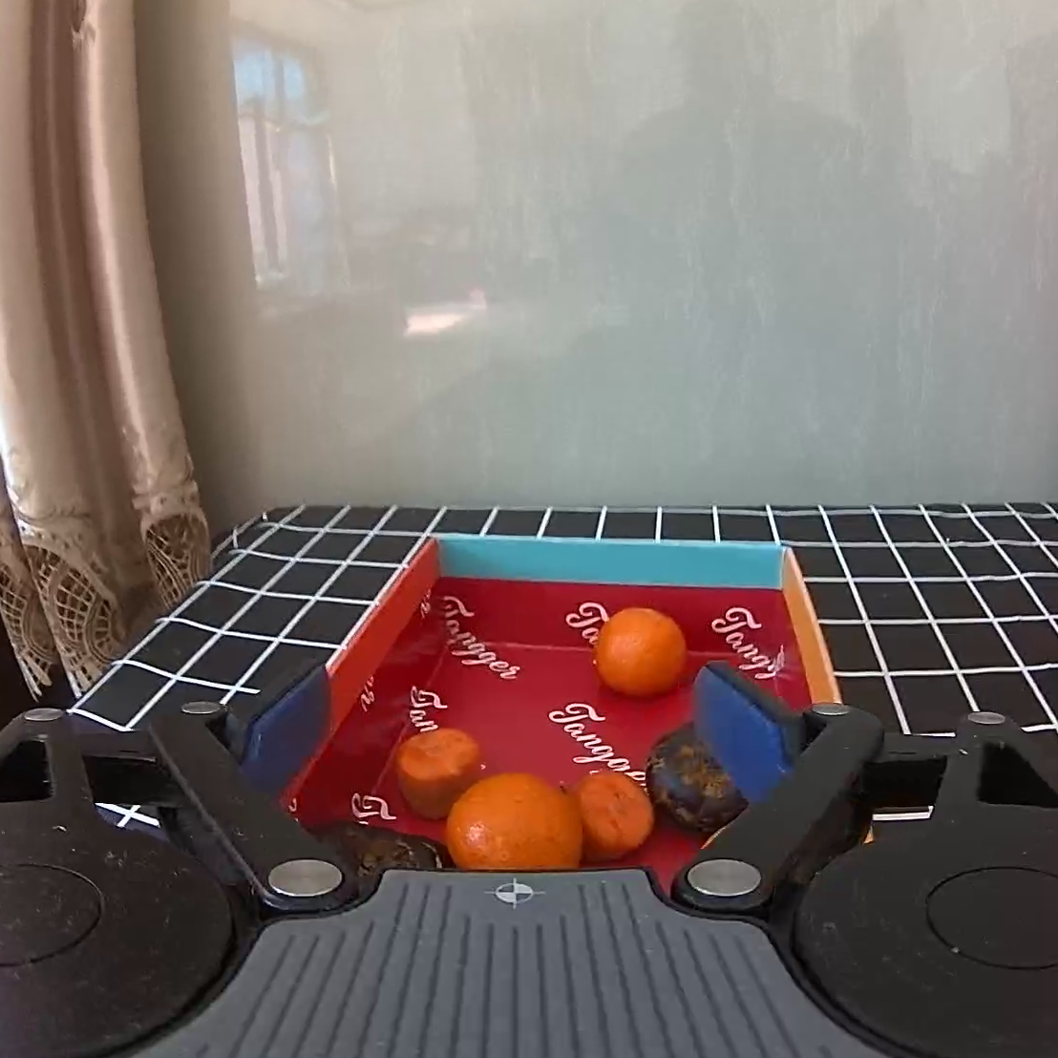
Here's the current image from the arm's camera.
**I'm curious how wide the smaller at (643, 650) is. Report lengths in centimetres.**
3.9 cm.

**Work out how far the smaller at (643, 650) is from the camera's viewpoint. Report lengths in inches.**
10.9 in.

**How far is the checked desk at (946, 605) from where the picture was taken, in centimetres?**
32.9 cm.

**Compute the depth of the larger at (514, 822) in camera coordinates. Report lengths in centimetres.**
18.4 cm.

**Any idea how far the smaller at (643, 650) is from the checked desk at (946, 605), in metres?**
0.187 m.

